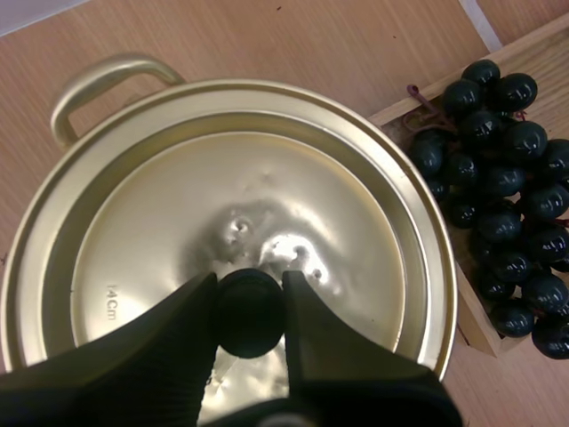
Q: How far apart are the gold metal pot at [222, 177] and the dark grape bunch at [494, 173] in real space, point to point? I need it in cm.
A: It comes to 14.1 centimeters.
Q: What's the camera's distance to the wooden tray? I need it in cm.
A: It's about 24.3 centimeters away.
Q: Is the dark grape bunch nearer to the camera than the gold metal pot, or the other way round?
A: The gold metal pot, it seems.
